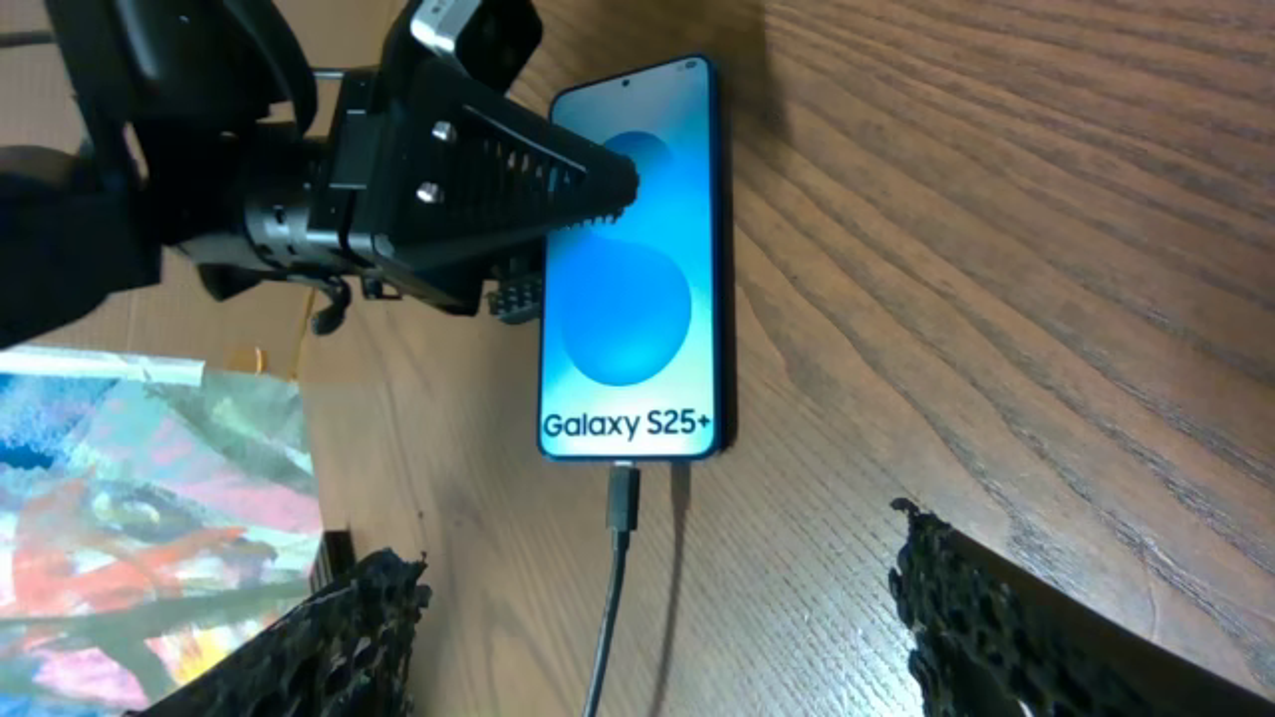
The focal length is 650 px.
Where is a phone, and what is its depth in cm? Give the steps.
Position in the image: (636, 279)
Edges: (632, 72), (632, 457)
Span in pixels = 457 − 72 = 385 px
True span ≈ 15.9 cm
Depth = focal length × true span ÷ span in pixels = 650 × 15.9 ÷ 385 = 26.8 cm
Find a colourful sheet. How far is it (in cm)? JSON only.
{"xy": [138, 478], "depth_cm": 86.0}
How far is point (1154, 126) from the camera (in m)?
0.138
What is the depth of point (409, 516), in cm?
46.3
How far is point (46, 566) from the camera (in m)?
0.868
